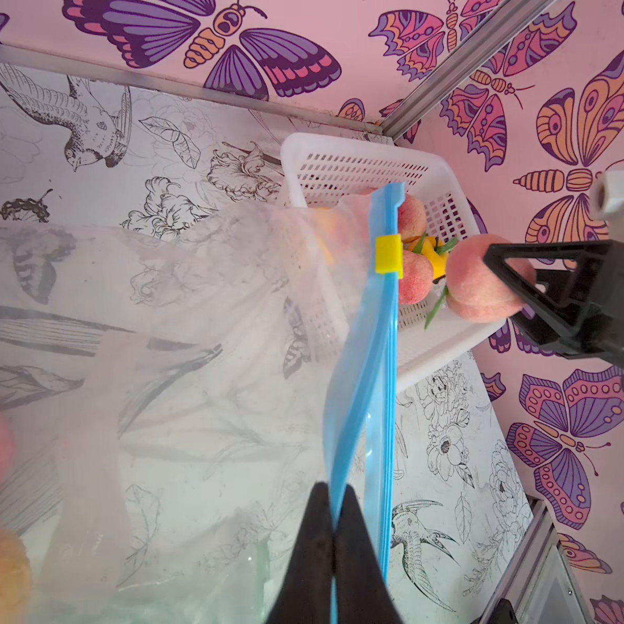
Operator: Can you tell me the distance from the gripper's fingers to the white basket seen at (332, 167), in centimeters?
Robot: Around 38.2 centimeters to the white basket seen at (332, 167).
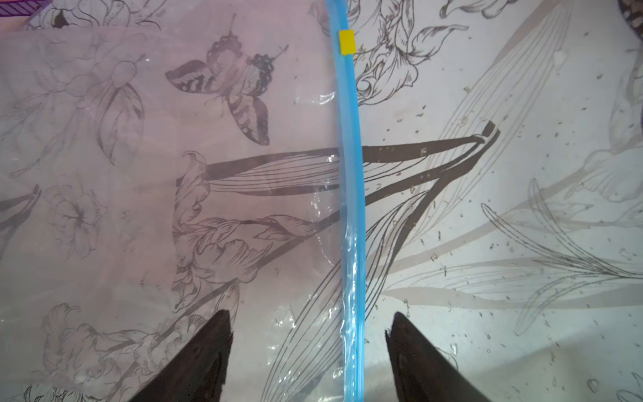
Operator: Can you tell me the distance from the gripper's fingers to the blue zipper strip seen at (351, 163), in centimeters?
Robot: Around 8.9 centimeters to the blue zipper strip seen at (351, 163).
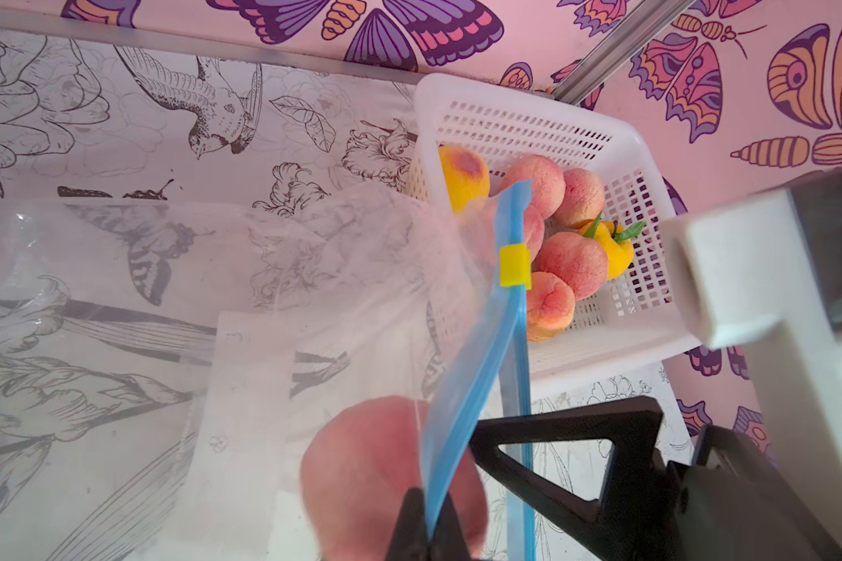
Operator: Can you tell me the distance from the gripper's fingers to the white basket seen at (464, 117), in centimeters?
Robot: Around 31.5 centimeters to the white basket seen at (464, 117).
